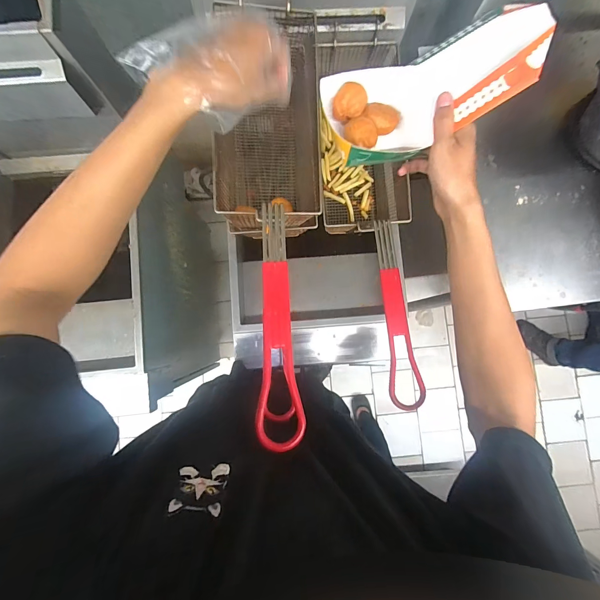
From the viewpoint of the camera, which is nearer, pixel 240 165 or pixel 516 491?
pixel 516 491

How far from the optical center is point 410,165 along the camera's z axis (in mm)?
432

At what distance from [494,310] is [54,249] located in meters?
0.45

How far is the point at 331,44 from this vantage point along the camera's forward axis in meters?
0.55

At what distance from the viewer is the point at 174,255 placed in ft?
3.08

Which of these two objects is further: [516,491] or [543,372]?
[543,372]

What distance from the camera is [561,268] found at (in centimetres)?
74.4

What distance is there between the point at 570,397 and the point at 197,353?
5.681 ft

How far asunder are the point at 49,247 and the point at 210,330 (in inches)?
40.38

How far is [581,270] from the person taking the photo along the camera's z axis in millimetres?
747

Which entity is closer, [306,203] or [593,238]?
[306,203]

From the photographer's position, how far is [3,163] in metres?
0.78

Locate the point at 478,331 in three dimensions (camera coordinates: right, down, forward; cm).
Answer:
(21.2, 3.7, 37.6)

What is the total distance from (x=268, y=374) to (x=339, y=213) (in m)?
0.49

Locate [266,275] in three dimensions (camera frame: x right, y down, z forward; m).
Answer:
(-0.038, -0.028, 0.366)

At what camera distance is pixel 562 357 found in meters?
1.41

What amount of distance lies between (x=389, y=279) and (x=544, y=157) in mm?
636

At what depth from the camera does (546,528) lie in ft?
0.82

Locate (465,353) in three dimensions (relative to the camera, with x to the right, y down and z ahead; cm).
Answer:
(20.4, 6.6, 39.2)

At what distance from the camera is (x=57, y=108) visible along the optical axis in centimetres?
58.7

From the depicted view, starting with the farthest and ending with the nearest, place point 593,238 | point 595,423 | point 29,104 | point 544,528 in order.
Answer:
point 595,423
point 593,238
point 29,104
point 544,528

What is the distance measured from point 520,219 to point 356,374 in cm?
92.3

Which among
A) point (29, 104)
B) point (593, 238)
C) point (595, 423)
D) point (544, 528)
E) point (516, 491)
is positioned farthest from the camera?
point (595, 423)
